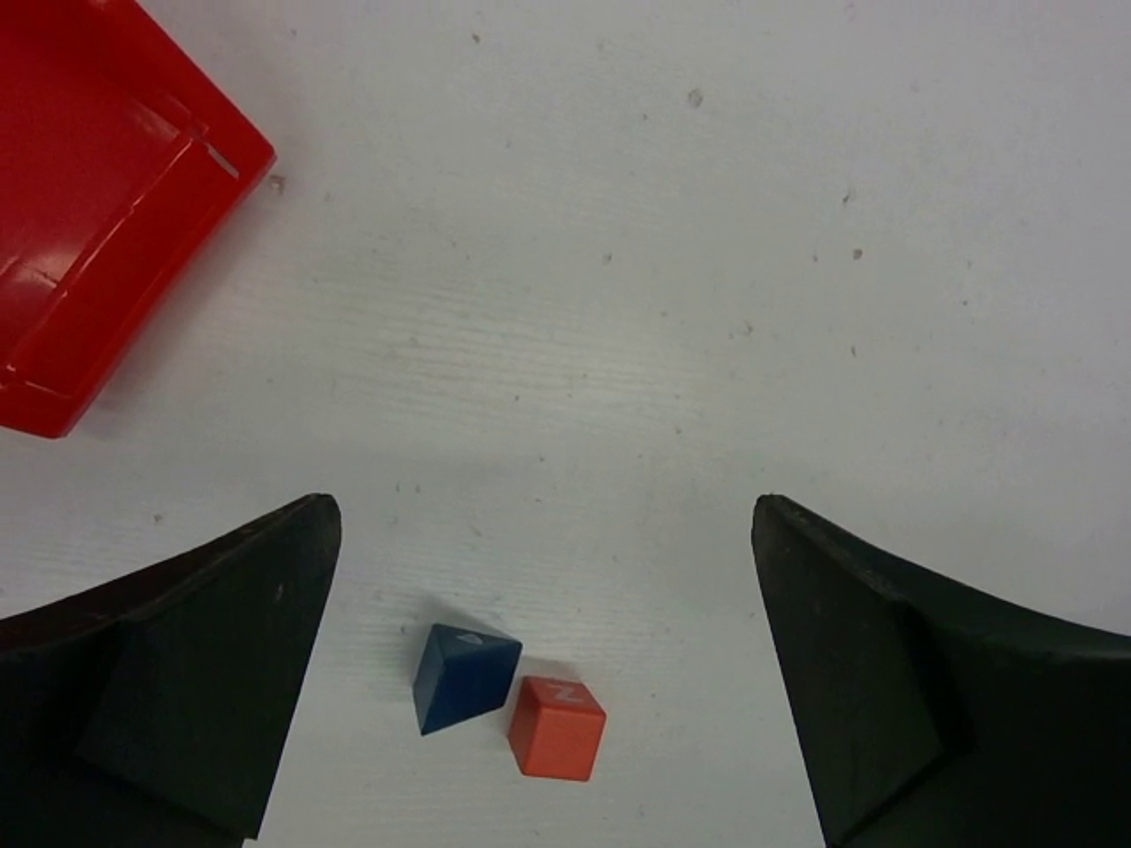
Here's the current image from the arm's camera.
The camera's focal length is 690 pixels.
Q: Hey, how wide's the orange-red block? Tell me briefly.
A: Somewhere near 4.1 cm.
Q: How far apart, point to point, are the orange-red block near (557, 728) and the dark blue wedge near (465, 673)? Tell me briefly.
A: Just about 4.4 cm.
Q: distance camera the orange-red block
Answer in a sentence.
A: The orange-red block sits about 27.3 cm away.
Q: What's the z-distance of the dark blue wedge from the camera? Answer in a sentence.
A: It's about 26.4 cm away.
